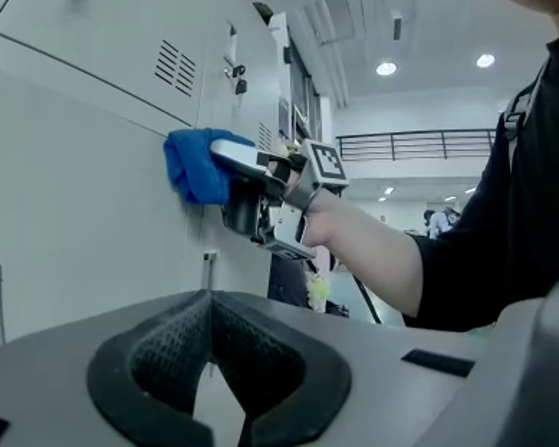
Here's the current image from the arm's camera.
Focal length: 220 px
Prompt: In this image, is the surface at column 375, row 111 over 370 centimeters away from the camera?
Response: yes

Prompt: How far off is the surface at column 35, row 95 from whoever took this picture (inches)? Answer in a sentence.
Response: Relative to the camera, the surface at column 35, row 95 sits at a depth of 3.1 inches.

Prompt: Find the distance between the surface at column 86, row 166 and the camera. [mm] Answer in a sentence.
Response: The surface at column 86, row 166 appears at a camera distance of 135 millimeters.

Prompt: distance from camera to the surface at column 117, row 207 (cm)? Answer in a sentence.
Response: The camera sees the surface at column 117, row 207 at a depth of 17.1 centimeters.

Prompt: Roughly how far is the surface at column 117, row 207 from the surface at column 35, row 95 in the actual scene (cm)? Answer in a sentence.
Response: The Euclidean distance from the surface at column 117, row 207 to the surface at column 35, row 95 measures 12.9 centimeters.

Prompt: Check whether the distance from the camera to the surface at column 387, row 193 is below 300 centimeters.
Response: no

